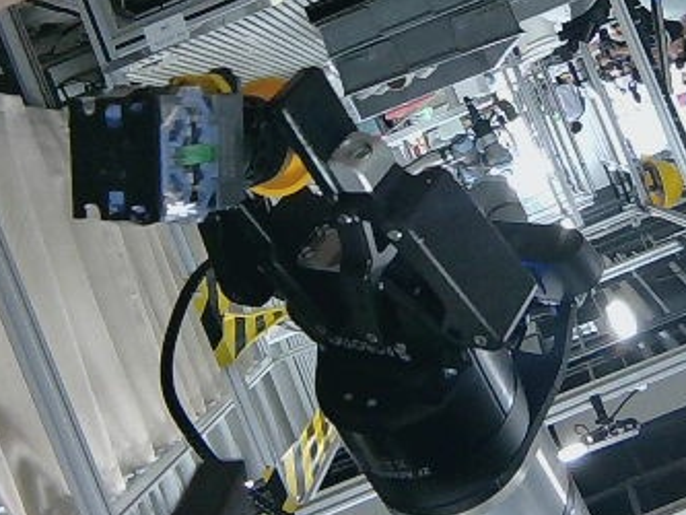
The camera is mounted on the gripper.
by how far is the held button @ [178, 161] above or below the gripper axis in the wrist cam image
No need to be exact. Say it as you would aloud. Up: three centimetres
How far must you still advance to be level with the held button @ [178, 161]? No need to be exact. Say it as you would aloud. Seventeen centimetres
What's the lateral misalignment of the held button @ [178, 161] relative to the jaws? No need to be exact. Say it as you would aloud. Left: eleven centimetres
